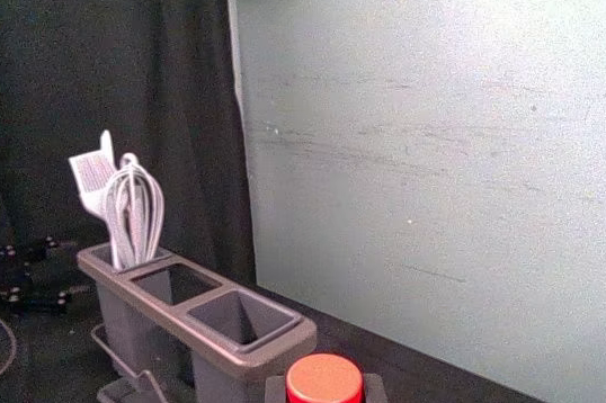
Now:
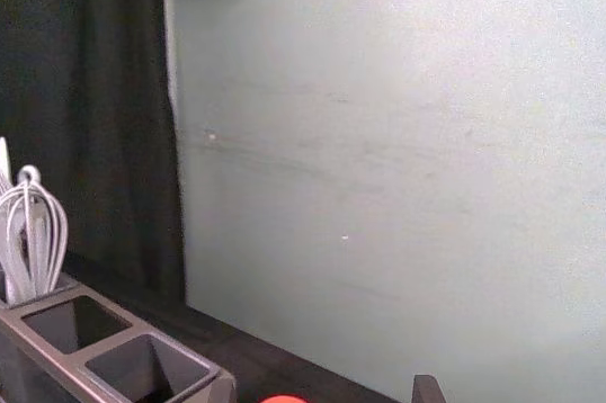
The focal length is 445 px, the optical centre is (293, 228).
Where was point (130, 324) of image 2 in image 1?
[220, 284]
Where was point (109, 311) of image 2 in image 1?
[201, 274]
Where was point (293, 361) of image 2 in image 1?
[363, 335]
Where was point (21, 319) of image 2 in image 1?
[130, 280]
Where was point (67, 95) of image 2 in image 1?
[144, 100]
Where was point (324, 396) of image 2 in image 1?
[395, 365]
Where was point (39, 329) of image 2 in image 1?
[146, 287]
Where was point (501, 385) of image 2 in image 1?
[579, 366]
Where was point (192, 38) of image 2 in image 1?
[254, 39]
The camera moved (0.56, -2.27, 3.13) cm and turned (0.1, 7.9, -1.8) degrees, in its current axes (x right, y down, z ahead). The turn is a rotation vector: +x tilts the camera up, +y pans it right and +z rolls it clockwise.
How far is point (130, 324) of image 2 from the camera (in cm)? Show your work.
Match in image 1: (220, 284)
Lens distortion: small
With the camera's turn undone = (220, 284) rotated by (-0.1, -7.9, 1.8) degrees = (153, 283)
Parallax in y = 283 - 324 = -41 px
Pixels from centre = 283 - 228 = 55 px
Depth = (focal length * move down - pixels from centre * move ahead) / parallax = (445 * (-2.27) - 55 * 3.13) / (-41) = (-1010.15 - 172.15) / (-41) = -1182.3 / (-41) = 28.8 cm
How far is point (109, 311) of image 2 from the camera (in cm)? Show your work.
Match in image 1: (201, 274)
Lens distortion: small
With the camera's turn undone = (201, 274) rotated by (-0.1, -7.9, 1.8) degrees = (133, 273)
Parallax in y = 273 - 311 = -38 px
Pixels from centre = 273 - 228 = 45 px
Depth = (focal length * move down - pixels from centre * move ahead) / parallax = (445 * (-2.27) - 45 * 3.13) / (-38) = (-1010.15 - 140.85) / (-38) = -1151 / (-38) = 30.3 cm
